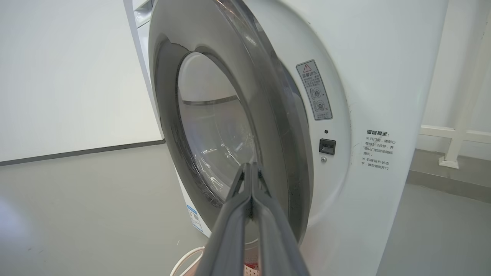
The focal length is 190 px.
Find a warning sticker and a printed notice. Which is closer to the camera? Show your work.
Warning sticker: at (307, 70), depth: about 26.4 cm
Printed notice: at (377, 145), depth: about 22.3 cm
Comparison: 22.3 < 26.4
Answer: printed notice
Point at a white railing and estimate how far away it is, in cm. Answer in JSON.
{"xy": [454, 134], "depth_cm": 84.9}
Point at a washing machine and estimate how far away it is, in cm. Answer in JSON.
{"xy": [295, 56], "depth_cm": 26.7}
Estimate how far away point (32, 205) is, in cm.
117.0
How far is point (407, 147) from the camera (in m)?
0.20
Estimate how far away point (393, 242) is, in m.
0.65
